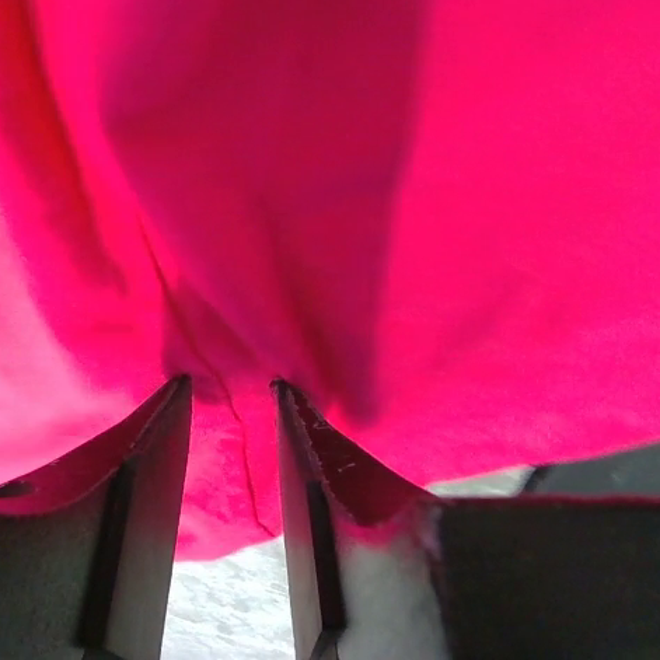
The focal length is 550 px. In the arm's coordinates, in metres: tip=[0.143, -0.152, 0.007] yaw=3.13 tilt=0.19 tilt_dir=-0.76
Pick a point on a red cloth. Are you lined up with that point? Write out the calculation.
Red cloth: pixel (414, 203)
Going straight down, the gripper lands at: (234, 385)
Offset right in the image ≈ 0.038 m
Offset up in the image ≈ 0.055 m
Image right, in the arm's axes = (cos(yaw), sin(yaw)) = (cos(3.13), sin(3.13)) = (-1.000, 0.012)
Image up, in the arm's axes = (-sin(yaw), cos(yaw)) = (-0.012, -1.000)
Move = offset right · image right + offset up · image up = 0.038 · (-1.000, 0.012) + 0.055 · (-0.012, -1.000) = (-0.039, -0.055) m
Target = tip + move = (0.143, -0.152) + (-0.039, -0.055) = (0.104, -0.207) m
Length of the move = √((-0.039)² + (-0.055)²) = 0.067 m
Lined up (within 0.02 m)? 0.067 ≥ 0.02, so no
